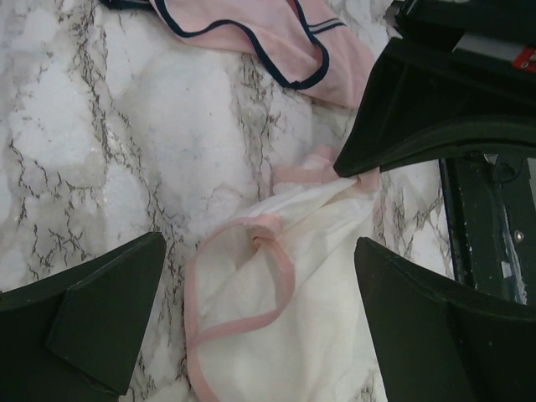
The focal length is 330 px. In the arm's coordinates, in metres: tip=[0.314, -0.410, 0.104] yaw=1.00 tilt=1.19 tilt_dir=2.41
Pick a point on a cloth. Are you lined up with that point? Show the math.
Cloth: at (270, 293)
Where the gripper would land if lowered vertically: (224, 260)
Gap right in the image ~ 0.019 m
Gap up in the image ~ -0.020 m
Image right, in the arm's axes = (cos(yaw), sin(yaw)) = (cos(1.00), sin(1.00)) = (0.540, 0.841)
Image up, in the arm's axes = (-sin(yaw), cos(yaw)) = (-0.841, 0.540)
Move = gap right * image right + gap up * image up = 0.019 * (0.540, 0.841) + (-0.020) * (-0.841, 0.540) = (0.027, 0.005) m
New position = tip + move = (0.314, -0.410) + (0.027, 0.005) = (0.341, -0.405) m
Distance to move = sqrt(0.027**2 + 0.005**2) = 0.027 m
Lined up (within 0.02 m)? 0.027 >= 0.02, so no
